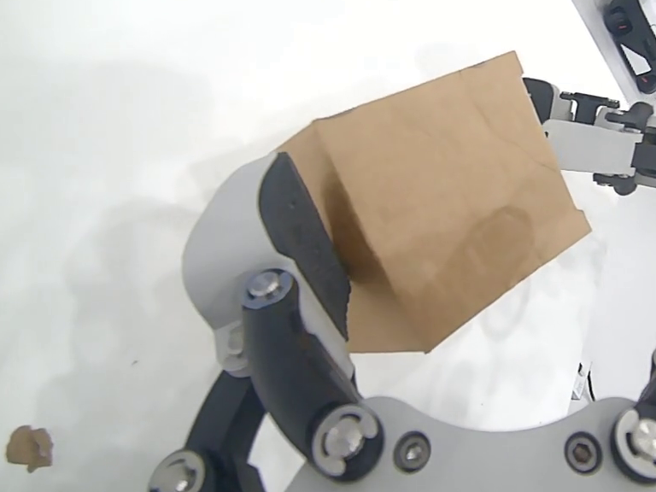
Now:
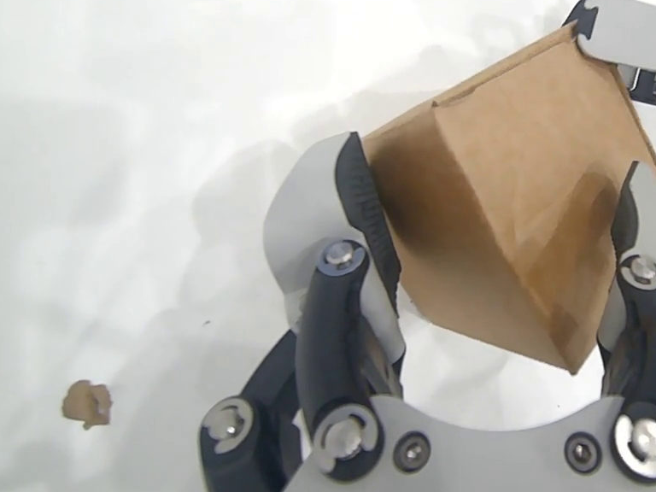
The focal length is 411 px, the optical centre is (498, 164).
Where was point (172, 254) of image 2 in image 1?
[98, 302]
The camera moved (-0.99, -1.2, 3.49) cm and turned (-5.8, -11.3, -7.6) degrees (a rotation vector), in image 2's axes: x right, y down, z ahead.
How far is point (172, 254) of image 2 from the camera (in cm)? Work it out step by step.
Match in image 1: (98, 302)
Lens distortion: too large to triangulate
Estimated depth ≈ 11.9 cm
